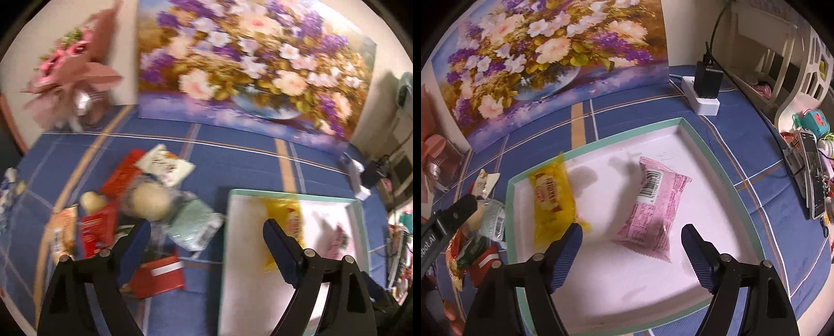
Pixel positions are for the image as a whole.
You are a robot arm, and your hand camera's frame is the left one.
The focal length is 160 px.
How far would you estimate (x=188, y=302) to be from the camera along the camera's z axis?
0.16 m

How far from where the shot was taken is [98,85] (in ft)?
0.71

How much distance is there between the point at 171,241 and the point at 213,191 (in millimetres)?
106

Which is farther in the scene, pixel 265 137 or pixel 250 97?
pixel 265 137

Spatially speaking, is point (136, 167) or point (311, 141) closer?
point (136, 167)

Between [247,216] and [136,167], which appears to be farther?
[136,167]

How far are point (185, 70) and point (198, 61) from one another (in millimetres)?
35

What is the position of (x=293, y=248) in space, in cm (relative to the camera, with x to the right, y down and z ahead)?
(4.9, 3.9, 7.2)

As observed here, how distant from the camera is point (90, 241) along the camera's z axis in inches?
6.26

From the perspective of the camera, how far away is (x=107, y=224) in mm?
164

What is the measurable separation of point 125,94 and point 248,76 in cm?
36.9

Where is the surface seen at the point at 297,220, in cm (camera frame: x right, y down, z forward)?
(12.6, 5.9, 18.7)

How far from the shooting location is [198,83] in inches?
11.84

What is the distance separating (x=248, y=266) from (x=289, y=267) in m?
0.14

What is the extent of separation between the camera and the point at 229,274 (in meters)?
0.18

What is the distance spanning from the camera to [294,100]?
0.933 ft

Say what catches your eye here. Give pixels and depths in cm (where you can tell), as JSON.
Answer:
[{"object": "pink bouquet", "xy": [72, 67]}, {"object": "tray", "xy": [247, 232], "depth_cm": 21.7}, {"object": "yellow packet", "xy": [281, 220], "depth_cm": 18.6}]

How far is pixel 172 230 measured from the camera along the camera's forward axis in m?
0.19
